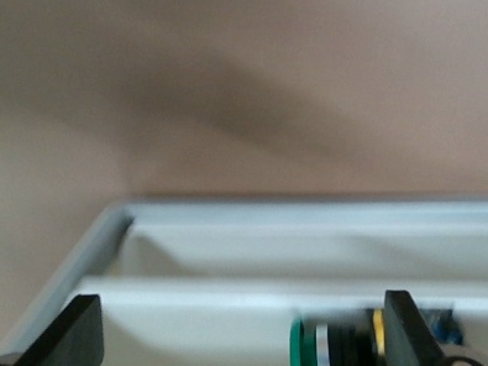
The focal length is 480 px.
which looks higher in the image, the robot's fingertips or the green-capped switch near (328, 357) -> the robot's fingertips
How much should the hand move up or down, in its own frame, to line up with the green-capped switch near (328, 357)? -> 4.1 cm down
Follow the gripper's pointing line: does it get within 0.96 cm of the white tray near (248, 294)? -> no
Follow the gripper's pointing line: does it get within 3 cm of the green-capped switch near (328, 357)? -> no
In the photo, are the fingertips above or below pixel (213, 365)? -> above
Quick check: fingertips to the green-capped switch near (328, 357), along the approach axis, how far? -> roughly 3.4 cm
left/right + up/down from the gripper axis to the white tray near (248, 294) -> 0.2 cm left, 2.4 cm down
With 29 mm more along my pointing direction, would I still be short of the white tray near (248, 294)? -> yes
